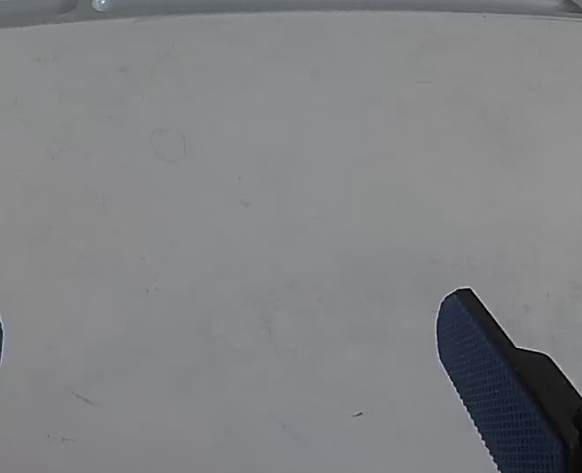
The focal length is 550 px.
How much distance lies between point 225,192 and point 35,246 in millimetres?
95

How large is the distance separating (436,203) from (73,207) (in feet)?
0.600

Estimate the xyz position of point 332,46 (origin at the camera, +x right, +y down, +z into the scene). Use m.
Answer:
(0.028, -0.120, 0.334)

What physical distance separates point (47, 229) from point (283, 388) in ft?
0.426

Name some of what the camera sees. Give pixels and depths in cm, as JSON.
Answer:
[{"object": "pale grey bench", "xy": [301, 191], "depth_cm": 27.0}]

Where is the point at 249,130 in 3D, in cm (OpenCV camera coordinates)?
(-2.2, -5.7, 28.7)

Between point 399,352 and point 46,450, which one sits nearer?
point 46,450

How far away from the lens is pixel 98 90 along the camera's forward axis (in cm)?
28.9

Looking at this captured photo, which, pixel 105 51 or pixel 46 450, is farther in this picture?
pixel 105 51

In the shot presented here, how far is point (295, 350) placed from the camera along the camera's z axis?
0.226 meters

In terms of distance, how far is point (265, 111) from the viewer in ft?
0.970

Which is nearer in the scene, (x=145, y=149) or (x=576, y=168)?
(x=145, y=149)

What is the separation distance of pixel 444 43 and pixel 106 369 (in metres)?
0.299

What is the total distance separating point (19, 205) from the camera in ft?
0.792

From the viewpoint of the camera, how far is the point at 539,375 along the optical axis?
0.268 ft

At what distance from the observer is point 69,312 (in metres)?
0.219

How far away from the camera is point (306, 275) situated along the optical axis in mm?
246

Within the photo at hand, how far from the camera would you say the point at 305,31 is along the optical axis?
340 mm
